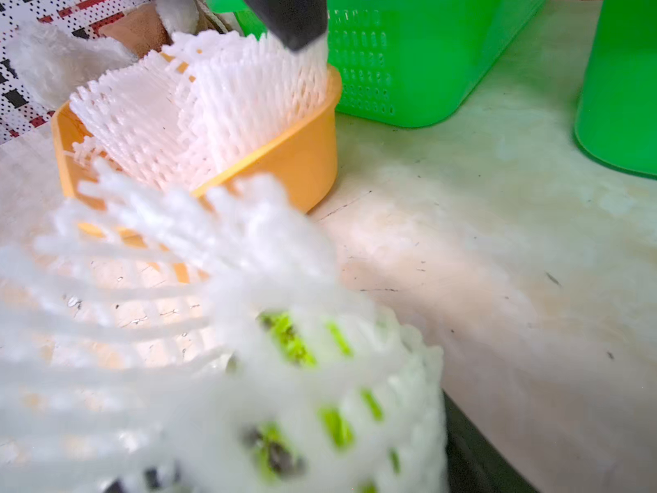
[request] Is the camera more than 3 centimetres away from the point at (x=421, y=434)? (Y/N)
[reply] Y.
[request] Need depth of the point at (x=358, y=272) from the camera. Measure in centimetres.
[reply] About 16 centimetres.
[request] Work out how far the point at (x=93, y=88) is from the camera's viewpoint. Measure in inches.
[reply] About 7 inches.
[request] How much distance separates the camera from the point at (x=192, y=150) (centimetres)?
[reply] About 18 centimetres.
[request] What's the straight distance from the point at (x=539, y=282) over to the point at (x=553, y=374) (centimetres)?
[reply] About 4 centimetres.
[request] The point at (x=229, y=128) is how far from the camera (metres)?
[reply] About 0.14 metres.
